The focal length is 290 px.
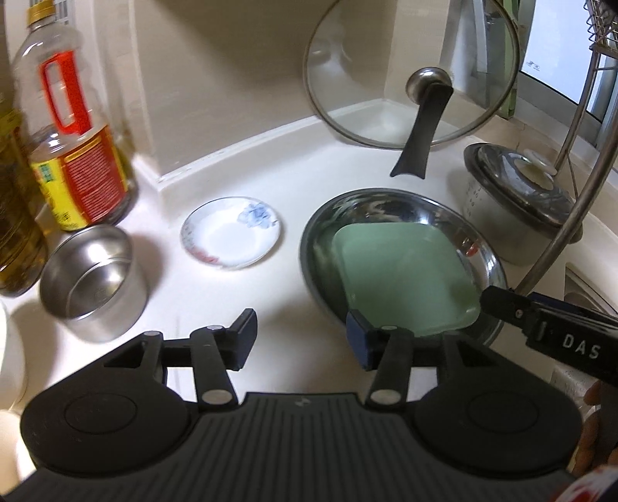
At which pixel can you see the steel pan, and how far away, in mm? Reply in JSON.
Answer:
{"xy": [491, 263], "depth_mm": 253}

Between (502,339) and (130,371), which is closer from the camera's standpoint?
(130,371)

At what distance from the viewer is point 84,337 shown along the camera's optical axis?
193 millimetres

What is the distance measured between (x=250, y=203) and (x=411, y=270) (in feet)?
0.61

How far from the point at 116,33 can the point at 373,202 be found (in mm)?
349

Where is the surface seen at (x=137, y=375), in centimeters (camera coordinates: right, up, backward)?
(-4.4, -3.5, -6.1)

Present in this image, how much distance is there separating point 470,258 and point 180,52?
0.36 metres

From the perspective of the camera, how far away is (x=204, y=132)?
0.955ft

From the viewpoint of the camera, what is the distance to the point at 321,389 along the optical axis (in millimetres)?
198

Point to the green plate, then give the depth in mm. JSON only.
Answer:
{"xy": [401, 274], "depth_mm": 271}

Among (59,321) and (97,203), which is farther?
(97,203)

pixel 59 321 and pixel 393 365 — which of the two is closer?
pixel 393 365

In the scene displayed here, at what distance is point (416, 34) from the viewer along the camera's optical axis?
0.40 metres

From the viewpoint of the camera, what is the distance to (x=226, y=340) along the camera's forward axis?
0.336 ft

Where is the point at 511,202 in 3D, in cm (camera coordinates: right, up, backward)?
(22.1, 4.3, -24.2)

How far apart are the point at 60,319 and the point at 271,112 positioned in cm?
33.4

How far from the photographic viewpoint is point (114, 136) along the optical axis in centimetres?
36.3

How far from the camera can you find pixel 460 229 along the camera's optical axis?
288mm

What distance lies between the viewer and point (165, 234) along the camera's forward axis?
0.30 m
